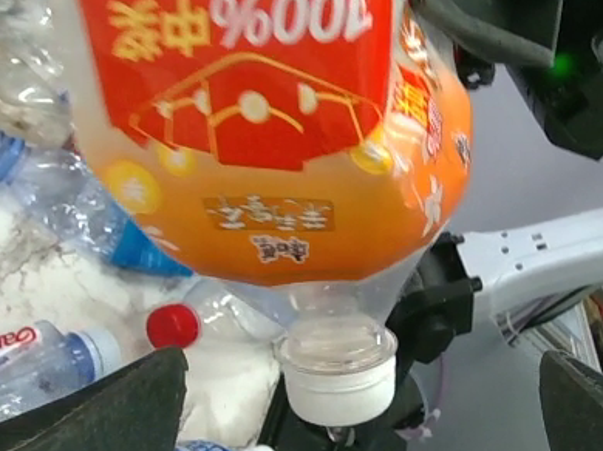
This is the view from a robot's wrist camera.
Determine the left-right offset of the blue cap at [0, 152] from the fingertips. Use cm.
left by 24.1
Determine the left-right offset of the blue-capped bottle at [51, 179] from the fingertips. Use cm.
left by 22.9
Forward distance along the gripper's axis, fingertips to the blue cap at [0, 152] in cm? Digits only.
23.1
